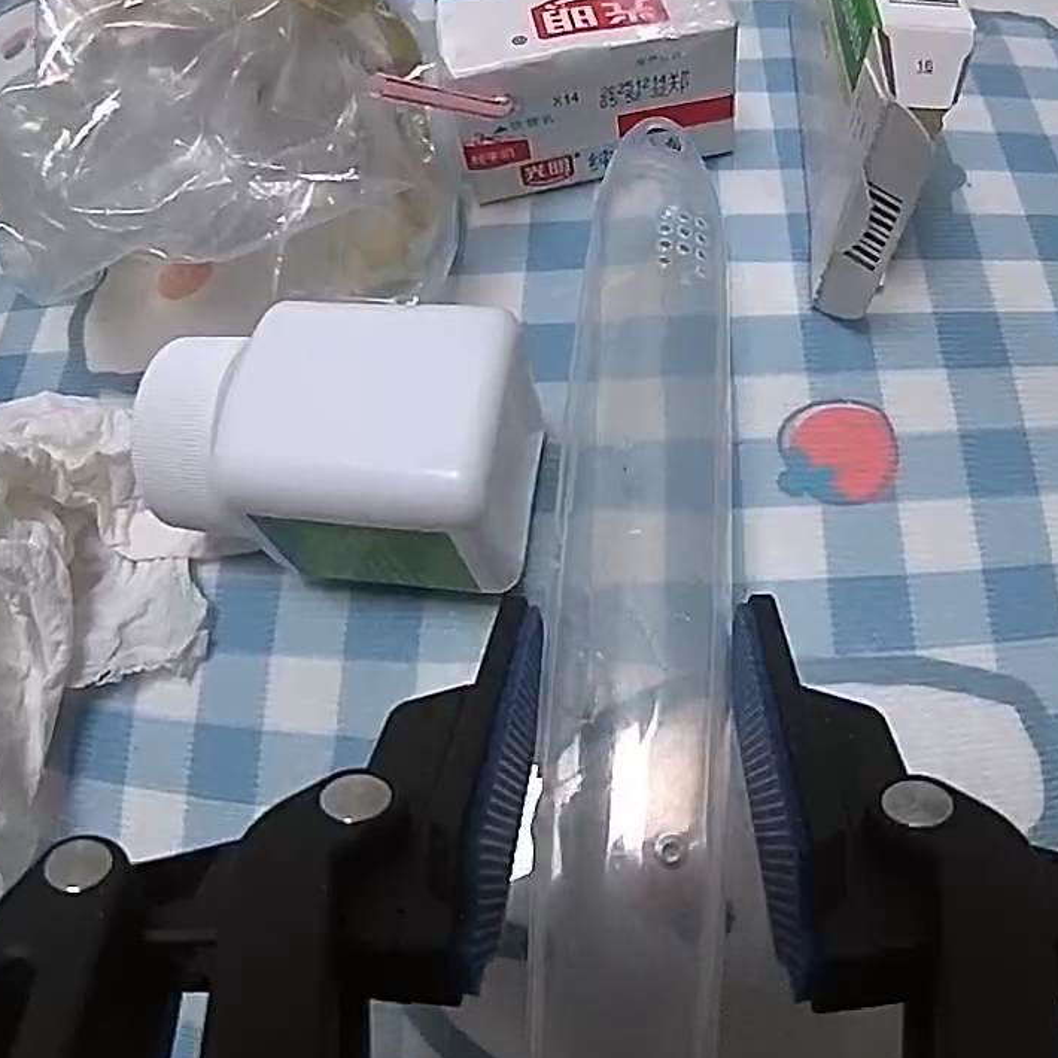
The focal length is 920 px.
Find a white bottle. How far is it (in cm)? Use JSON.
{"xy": [370, 443], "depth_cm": 13.6}
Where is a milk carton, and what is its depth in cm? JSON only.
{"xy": [577, 5], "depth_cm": 19.1}
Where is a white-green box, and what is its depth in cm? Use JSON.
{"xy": [884, 18], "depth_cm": 15.3}
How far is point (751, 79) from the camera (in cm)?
23.6
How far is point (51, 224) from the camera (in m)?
0.147
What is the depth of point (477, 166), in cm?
20.3
